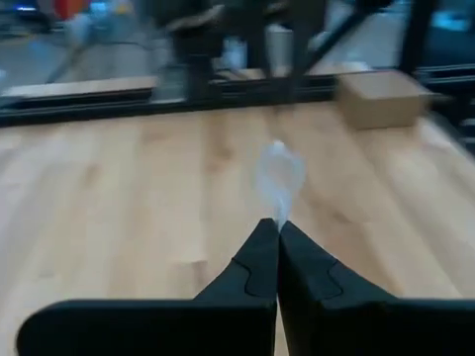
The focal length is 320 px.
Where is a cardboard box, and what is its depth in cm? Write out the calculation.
Position in the image: (381, 97)
Edge pixels: (338, 102), (430, 95)
Apparent span = sqrt((430 - 338)**2 + (102 - 95)**2) = 92 px
Real span ~ 13.6 cm
Depth = focal length * real span / apparent span = 320 * 13.6 / 92 = 47.3 cm
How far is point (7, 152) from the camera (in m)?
0.47
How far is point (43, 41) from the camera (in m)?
3.35
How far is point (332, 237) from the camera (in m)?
0.33
